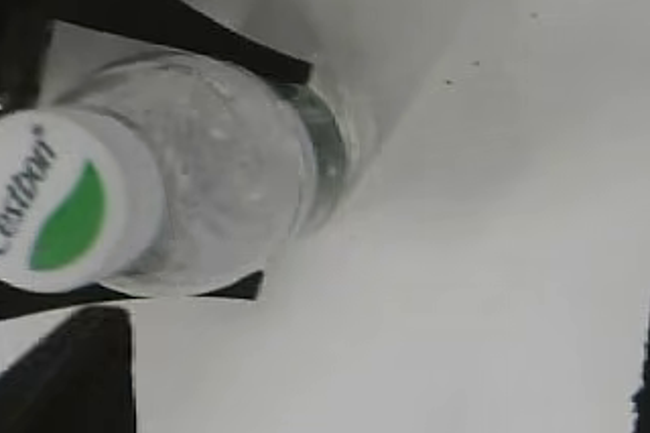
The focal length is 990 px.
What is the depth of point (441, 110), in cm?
33.5
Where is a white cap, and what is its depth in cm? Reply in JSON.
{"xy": [59, 196], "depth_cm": 16.7}
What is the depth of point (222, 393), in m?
0.352
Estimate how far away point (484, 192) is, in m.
0.335
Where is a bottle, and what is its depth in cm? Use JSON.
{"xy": [163, 181], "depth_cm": 18.7}
